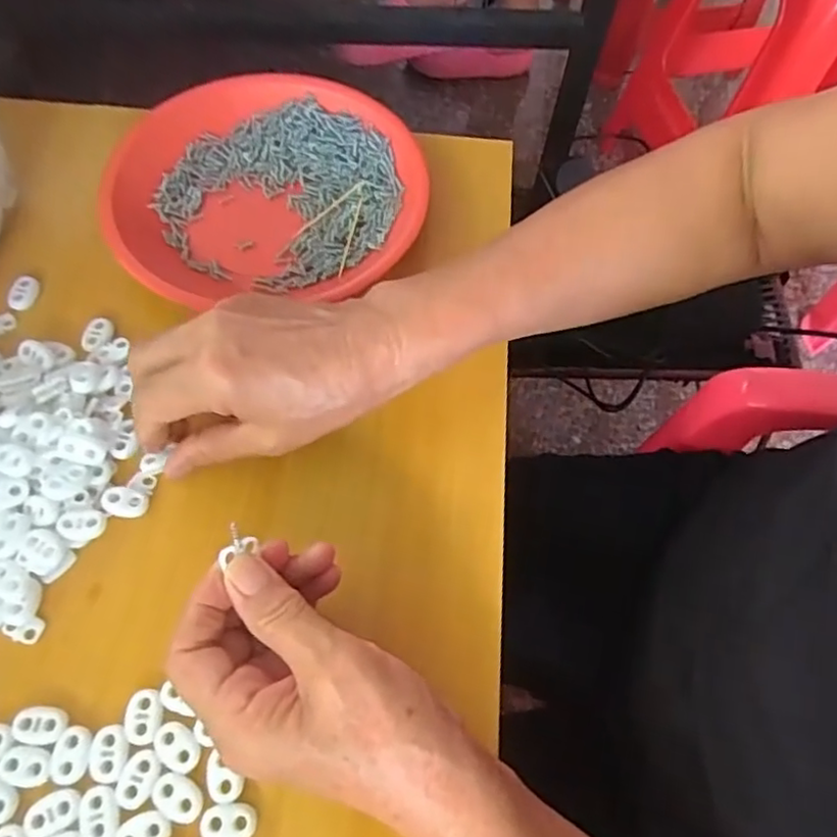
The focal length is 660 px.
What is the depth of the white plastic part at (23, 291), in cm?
39.2
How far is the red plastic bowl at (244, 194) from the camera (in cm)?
42.5
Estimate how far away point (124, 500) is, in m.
0.331
